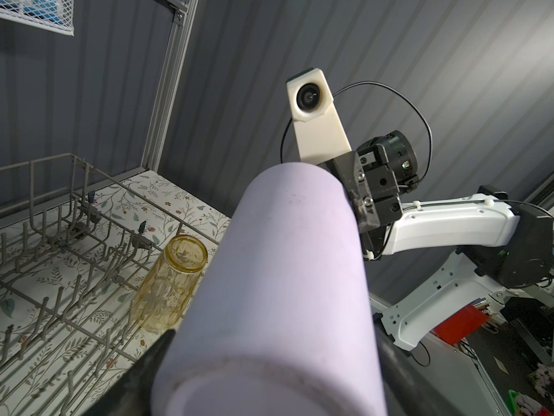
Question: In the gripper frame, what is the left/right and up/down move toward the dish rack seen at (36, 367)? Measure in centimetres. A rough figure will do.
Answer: left 28; down 20

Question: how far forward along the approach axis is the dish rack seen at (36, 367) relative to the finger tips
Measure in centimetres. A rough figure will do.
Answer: 11

